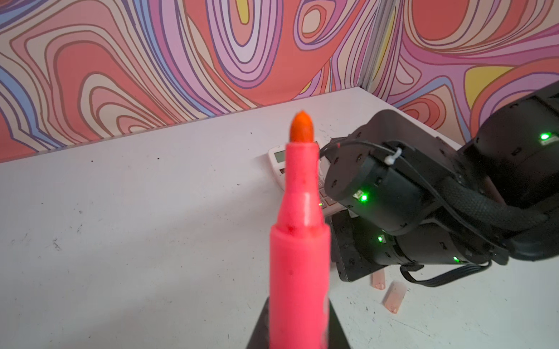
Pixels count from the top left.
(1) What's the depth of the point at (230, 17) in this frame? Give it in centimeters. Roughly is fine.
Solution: about 53 centimeters
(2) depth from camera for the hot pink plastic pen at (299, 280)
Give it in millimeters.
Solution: about 54 millimeters
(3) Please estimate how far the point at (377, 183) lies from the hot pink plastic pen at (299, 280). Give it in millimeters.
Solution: about 112 millimeters
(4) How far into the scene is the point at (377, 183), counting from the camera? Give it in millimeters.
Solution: about 148 millimeters
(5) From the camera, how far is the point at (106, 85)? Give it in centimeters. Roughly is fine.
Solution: about 48 centimeters
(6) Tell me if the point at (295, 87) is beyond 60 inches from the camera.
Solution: no
